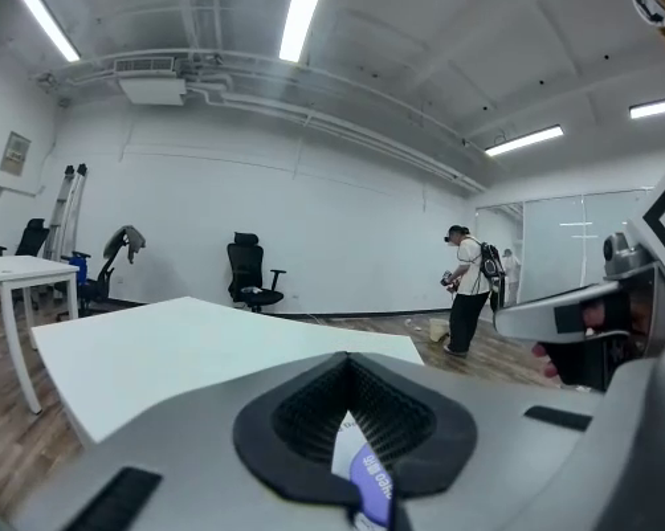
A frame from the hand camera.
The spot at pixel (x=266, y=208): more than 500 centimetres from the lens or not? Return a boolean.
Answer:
false
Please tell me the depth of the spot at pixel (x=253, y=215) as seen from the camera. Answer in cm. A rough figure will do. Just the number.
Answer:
252
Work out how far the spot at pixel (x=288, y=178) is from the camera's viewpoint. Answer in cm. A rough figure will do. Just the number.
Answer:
262
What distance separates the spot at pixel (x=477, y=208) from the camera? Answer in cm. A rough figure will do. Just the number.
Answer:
363
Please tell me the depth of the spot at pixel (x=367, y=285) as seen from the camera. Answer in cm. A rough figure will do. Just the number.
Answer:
319
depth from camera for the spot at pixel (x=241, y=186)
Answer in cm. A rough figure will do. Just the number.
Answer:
242
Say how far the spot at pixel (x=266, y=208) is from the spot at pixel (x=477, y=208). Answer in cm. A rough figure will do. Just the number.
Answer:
420
